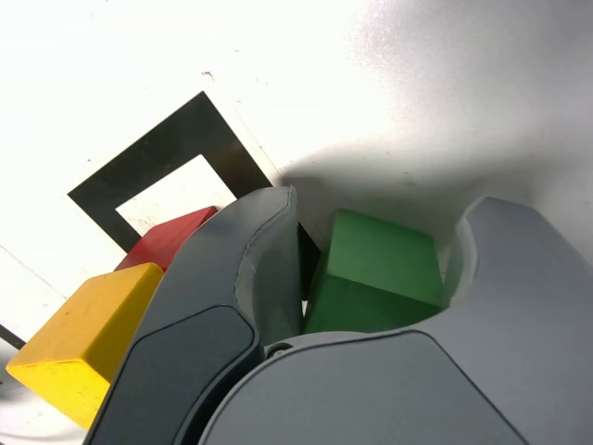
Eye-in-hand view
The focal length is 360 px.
the green cube @ (x=380, y=269) depth value - 122 mm
the yellow cube @ (x=83, y=342) depth value - 104 mm
the spot at (x=222, y=102) depth value - 132 mm
the spot at (x=526, y=171) depth value - 122 mm
the spot at (x=128, y=117) depth value - 144 mm
the spot at (x=194, y=277) depth value - 85 mm
the spot at (x=174, y=44) depth - 123 mm
